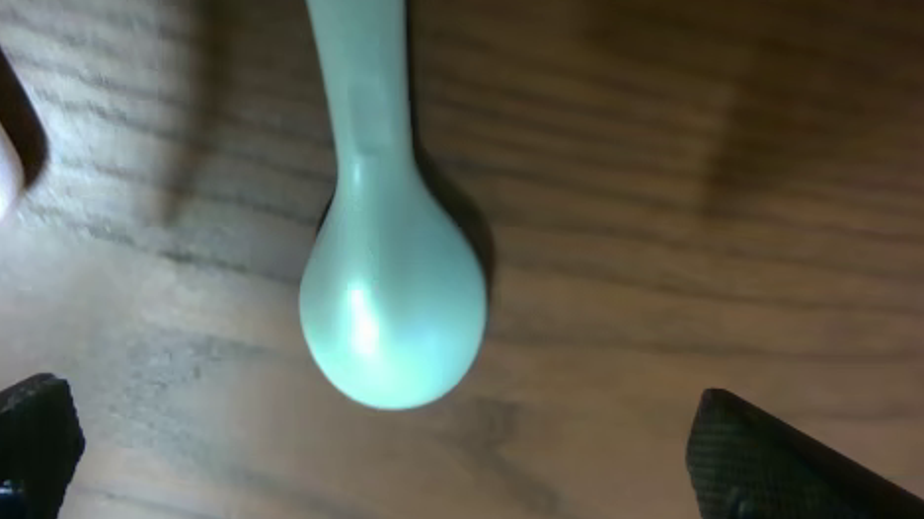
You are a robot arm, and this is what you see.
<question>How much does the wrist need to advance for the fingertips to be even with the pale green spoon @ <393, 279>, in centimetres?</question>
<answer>2.6cm.</answer>
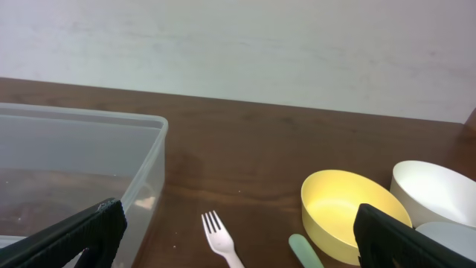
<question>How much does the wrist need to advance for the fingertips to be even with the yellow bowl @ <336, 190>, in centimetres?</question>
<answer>19.9cm.</answer>
